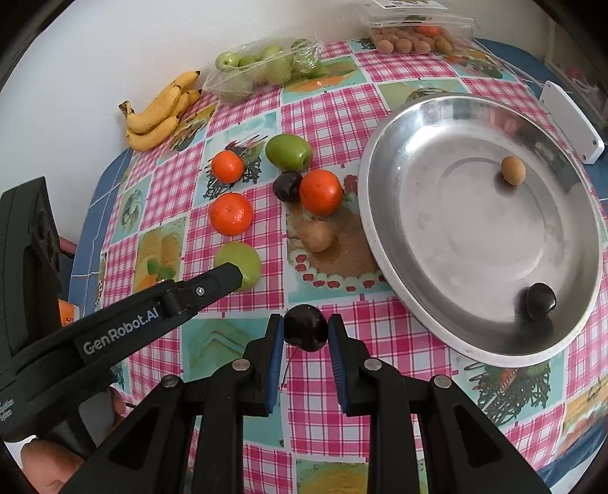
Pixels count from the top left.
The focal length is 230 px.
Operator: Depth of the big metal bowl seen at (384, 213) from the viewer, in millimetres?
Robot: 160 millimetres.
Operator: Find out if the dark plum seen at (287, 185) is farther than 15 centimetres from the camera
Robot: Yes.
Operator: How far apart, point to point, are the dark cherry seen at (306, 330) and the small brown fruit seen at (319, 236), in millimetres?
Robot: 75 millimetres.
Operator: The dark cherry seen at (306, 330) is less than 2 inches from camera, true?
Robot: No.
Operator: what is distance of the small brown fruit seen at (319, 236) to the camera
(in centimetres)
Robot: 16.7 centimetres.
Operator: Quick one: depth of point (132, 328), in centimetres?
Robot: 6.0 centimetres.
